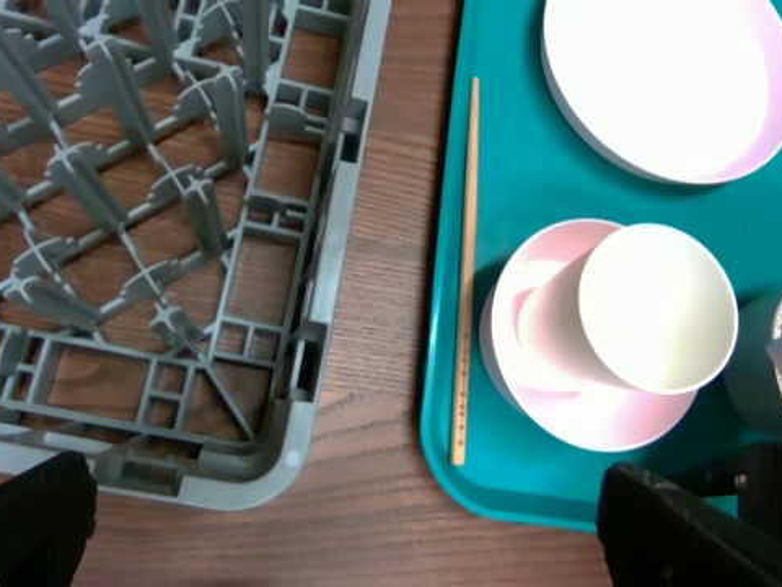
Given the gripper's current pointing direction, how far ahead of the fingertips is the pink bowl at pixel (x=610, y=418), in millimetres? Something like 150 mm.
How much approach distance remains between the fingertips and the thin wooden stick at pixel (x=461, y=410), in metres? 0.167 m ahead.
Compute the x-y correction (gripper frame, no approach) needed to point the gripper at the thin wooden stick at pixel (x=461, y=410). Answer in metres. Go 0.064 m to the right and 0.116 m down.
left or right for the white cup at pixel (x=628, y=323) Easy: right.
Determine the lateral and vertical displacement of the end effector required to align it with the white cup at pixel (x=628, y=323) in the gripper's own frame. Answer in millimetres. In the gripper's own frame, pointing the fingers straight at the white cup at pixel (x=628, y=323) calls for a shift of 122 mm to the right and 40 mm down.
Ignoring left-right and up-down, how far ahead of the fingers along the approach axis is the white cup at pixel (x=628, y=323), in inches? 5.1 in from the fingertips.
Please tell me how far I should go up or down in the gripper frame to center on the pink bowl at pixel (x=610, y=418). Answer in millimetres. For the arm to point straight at the pink bowl at pixel (x=610, y=418), its up/down shift in the gripper's frame is 108 mm down.
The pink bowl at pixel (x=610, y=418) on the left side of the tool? No.
